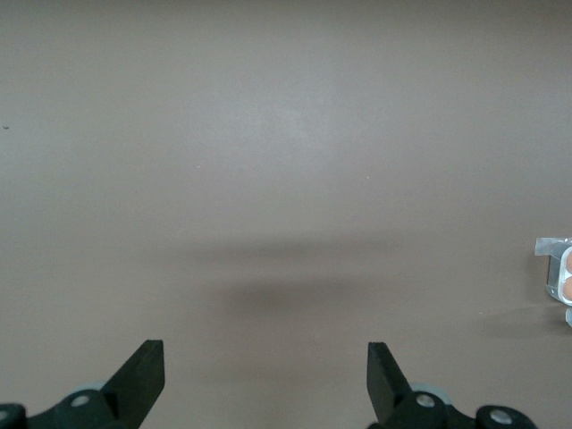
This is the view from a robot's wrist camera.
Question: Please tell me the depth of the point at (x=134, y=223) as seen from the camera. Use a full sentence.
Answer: Along the camera's viewing axis, the point at (x=134, y=223) is 22.7 inches out.

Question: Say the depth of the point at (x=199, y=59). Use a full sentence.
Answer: Relative to the camera, the point at (x=199, y=59) sits at a depth of 21.4 inches.

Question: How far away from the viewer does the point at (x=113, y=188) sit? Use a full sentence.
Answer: The distance from the camera to the point at (x=113, y=188) comes out to 22.4 inches.

